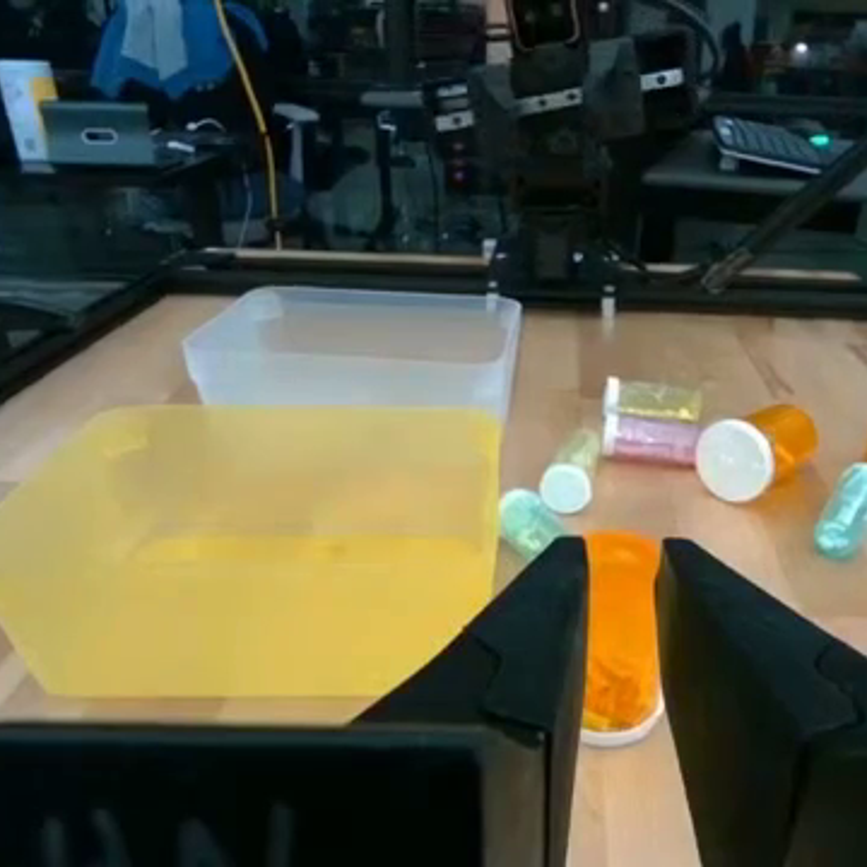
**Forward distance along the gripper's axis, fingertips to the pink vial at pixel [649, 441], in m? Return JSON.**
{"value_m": 0.359}

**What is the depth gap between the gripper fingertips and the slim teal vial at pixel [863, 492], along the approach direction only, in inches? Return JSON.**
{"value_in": 11.6}

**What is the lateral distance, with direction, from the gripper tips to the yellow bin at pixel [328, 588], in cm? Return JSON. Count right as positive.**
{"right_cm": -8.8}

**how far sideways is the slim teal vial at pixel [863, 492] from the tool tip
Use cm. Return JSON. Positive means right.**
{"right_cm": 15.9}

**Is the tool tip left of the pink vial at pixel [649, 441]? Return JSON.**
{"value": true}

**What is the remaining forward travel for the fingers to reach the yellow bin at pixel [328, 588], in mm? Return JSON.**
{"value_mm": 141}

